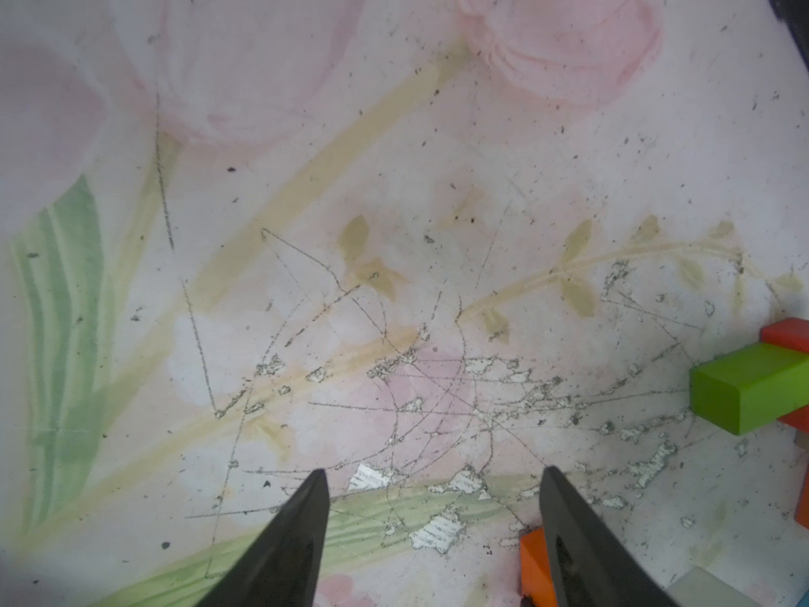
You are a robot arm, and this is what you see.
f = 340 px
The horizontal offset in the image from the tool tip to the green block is 17.8 cm to the right.
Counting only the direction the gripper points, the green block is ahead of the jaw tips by 8.6 cm.
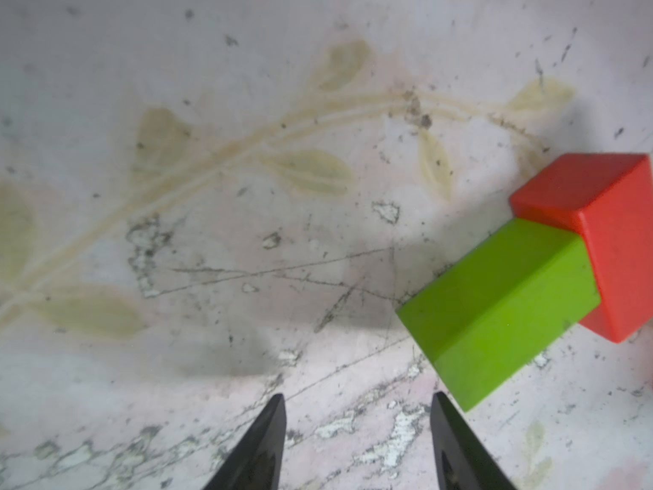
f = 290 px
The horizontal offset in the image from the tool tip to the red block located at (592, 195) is 7.1 cm to the right.
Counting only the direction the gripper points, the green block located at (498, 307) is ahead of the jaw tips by 0.9 cm.
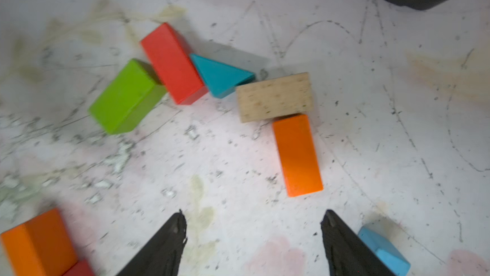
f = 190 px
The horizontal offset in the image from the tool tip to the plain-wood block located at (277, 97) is 2.0 cm to the right.
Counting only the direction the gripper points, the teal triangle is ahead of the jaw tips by 9.0 cm.
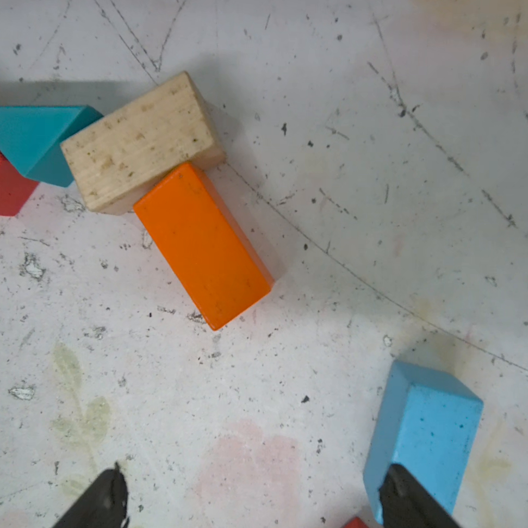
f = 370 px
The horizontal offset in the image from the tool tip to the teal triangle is 9.4 cm to the left.
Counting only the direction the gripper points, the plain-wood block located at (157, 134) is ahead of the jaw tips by 9.2 cm.
